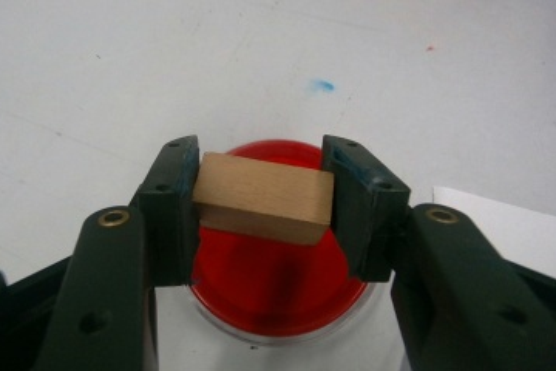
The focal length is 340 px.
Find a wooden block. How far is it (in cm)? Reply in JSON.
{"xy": [261, 198], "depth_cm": 8.7}
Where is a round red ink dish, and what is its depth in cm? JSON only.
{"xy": [277, 294], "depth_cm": 11.7}
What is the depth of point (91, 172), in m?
0.162
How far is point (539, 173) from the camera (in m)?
0.138
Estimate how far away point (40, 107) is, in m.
0.183
